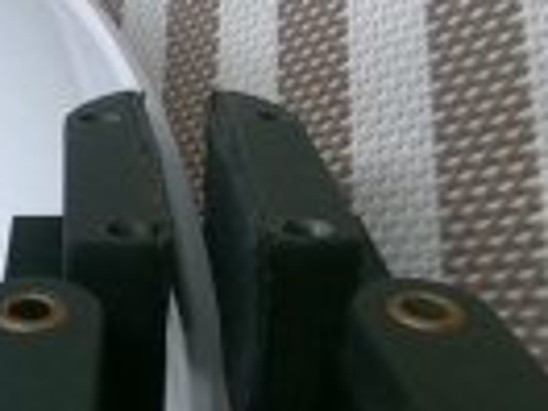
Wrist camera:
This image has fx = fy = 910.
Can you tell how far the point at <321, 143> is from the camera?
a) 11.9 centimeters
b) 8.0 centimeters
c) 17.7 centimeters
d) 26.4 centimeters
a) 11.9 centimeters
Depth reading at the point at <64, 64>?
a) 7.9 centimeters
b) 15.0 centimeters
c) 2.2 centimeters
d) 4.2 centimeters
b) 15.0 centimeters
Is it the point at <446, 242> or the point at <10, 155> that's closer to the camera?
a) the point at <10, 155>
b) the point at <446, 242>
b) the point at <446, 242>
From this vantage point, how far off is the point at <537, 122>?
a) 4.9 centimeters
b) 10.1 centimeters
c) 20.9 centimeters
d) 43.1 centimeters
b) 10.1 centimeters
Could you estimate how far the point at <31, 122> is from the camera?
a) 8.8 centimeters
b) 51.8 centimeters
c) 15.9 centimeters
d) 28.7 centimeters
c) 15.9 centimeters
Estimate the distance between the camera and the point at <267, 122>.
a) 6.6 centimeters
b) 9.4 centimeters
b) 9.4 centimeters
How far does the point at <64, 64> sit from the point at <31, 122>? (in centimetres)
1.5 centimeters
